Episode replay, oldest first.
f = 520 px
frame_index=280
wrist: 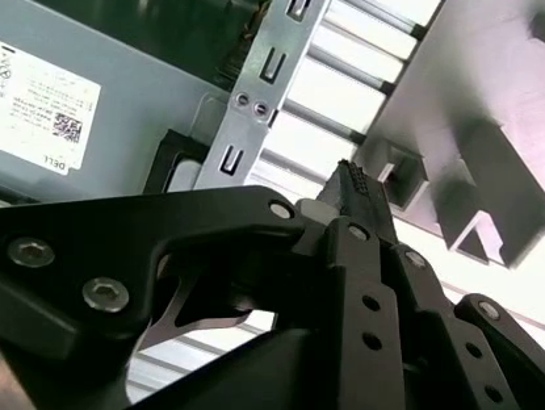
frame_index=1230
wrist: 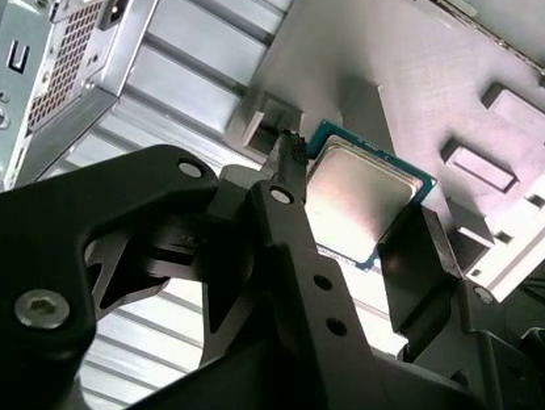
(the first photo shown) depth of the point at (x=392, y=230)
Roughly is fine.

14 centimetres.

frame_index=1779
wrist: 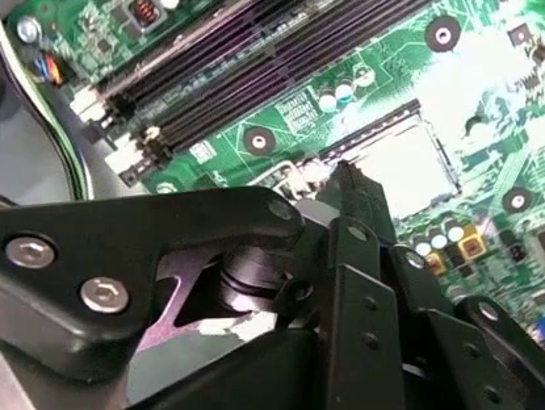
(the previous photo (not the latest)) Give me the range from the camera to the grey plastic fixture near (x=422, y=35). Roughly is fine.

33 centimetres.

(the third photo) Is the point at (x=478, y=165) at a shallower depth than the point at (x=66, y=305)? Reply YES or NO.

NO.

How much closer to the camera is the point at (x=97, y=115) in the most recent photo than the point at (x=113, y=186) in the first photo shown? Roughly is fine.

4 centimetres.

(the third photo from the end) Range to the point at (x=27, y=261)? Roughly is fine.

8 centimetres.

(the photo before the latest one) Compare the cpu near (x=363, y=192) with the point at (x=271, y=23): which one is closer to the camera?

The cpu near (x=363, y=192).

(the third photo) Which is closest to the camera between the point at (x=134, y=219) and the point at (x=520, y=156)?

The point at (x=134, y=219).

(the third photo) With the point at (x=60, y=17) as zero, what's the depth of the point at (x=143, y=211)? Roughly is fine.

-9 centimetres.

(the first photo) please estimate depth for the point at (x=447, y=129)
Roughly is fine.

35 centimetres.

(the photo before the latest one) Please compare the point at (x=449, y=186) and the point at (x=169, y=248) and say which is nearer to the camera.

The point at (x=169, y=248).

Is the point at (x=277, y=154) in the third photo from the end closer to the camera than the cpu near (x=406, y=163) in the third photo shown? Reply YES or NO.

NO.

